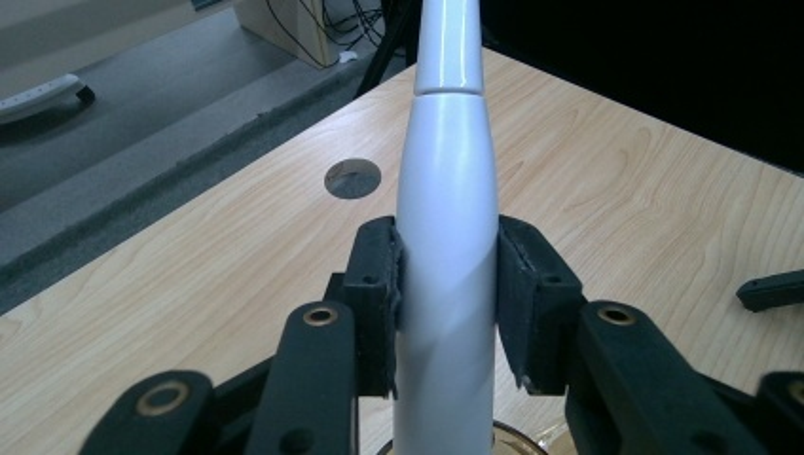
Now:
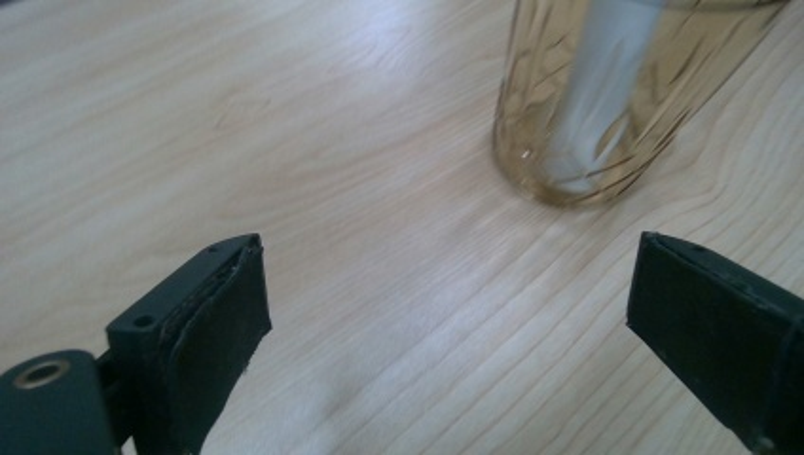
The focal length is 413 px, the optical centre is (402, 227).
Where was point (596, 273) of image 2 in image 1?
out of view
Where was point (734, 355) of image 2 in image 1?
on the gripper
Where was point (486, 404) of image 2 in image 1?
out of view
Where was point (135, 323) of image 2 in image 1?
on the gripper
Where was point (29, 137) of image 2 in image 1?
out of view
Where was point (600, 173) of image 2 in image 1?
out of view
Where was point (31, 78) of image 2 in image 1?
out of view
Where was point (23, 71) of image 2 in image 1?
out of view
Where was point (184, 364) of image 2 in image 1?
on the gripper
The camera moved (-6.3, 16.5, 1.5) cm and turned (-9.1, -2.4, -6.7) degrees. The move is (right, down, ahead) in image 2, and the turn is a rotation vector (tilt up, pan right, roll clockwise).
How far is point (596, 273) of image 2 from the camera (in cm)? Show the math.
In image 1: out of view, so can't triangulate
Depth ≈ 17.5 cm
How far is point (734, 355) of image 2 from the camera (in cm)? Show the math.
In image 1: it moves with the camera, so can't triangulate
Depth ≈ 7.0 cm
